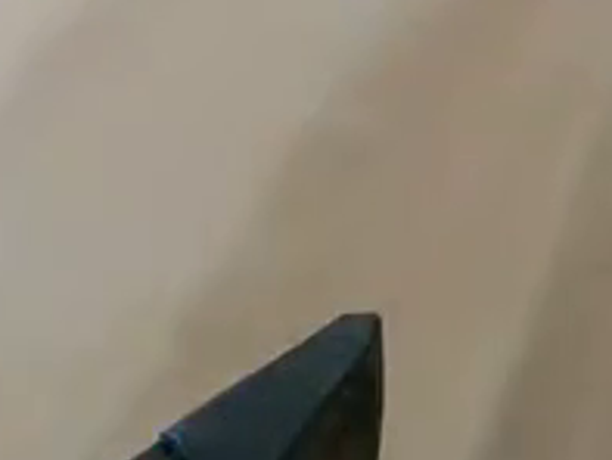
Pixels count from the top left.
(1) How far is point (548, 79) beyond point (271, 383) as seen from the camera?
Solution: 19.3 cm
